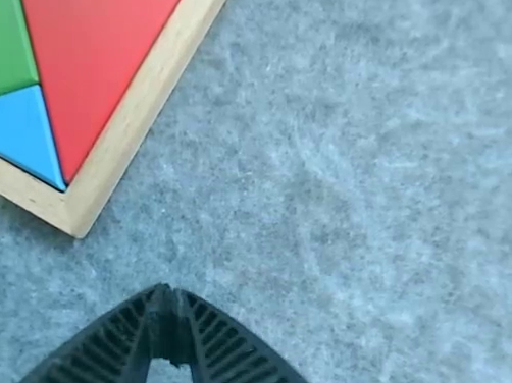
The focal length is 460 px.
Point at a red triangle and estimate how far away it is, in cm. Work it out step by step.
Location: (97, 17)
Opposite edges: (24, 10), (134, 75)
Span in the image = sqrt((134 - 24)^2 + (75 - 10)^2) = 128 px
True span: about 4.0 cm
Distance = focal length * true span / span in the image = 460 * 4.0 / 128 = 14.4 cm
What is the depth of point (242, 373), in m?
0.092
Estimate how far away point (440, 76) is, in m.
0.141
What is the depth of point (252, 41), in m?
0.146
